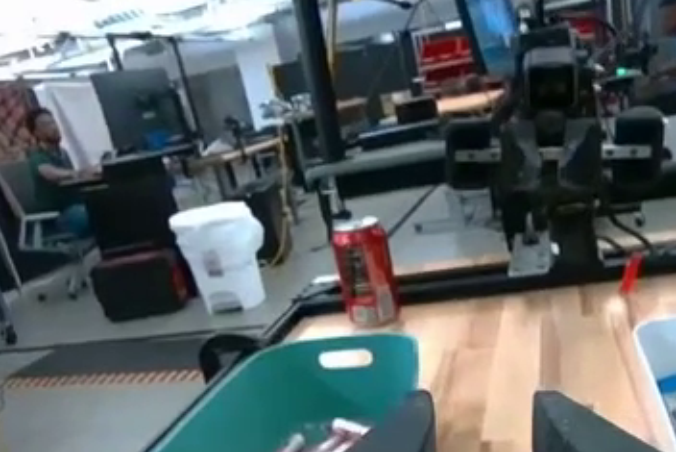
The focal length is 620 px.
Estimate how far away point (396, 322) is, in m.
0.754
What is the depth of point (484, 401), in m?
0.539
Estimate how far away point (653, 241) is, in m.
0.801
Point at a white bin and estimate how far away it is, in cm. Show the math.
Position in the image: (219, 233)
Edge pixels: (207, 206), (251, 307)
Span in pixels = sqrt((251 - 207)^2 + (307 - 206)^2) = 110 px
True span: about 67.4 cm
Distance = focal length * true span / span in pixels = 620 * 67.4 / 110 = 379.9 cm
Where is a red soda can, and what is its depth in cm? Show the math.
Position in the image: (360, 237)
Edge pixels: (340, 277), (391, 267)
Span in pixels = sqrt((391 - 340)^2 + (277 - 267)^2) = 52 px
True span: about 6.1 cm
Distance = focal length * true span / span in pixels = 620 * 6.1 / 52 = 72.7 cm
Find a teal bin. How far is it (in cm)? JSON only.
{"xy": [296, 387], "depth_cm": 52.8}
